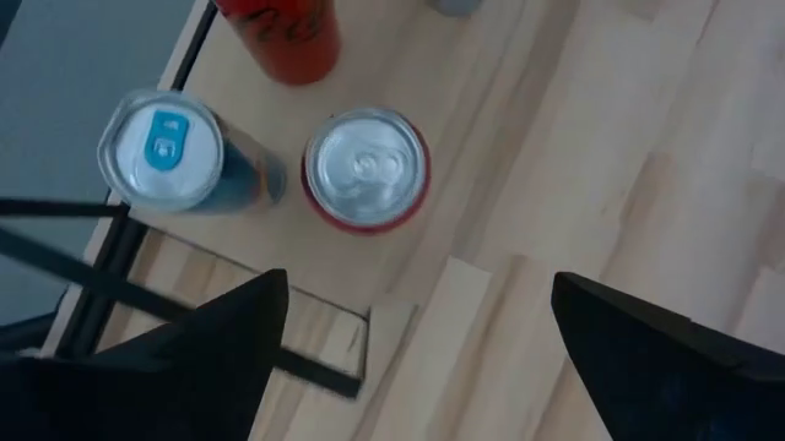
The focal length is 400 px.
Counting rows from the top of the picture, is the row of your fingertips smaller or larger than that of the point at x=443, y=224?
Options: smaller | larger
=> larger
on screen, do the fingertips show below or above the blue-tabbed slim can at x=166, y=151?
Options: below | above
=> below
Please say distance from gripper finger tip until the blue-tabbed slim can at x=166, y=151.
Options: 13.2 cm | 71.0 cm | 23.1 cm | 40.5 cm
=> 13.2 cm
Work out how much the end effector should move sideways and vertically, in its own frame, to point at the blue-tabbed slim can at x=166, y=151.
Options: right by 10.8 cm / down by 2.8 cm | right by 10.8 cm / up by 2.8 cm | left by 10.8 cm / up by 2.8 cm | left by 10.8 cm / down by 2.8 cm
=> left by 10.8 cm / up by 2.8 cm
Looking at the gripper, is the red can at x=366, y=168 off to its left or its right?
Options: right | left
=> left
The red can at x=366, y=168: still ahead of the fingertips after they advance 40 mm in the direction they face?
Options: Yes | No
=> Yes
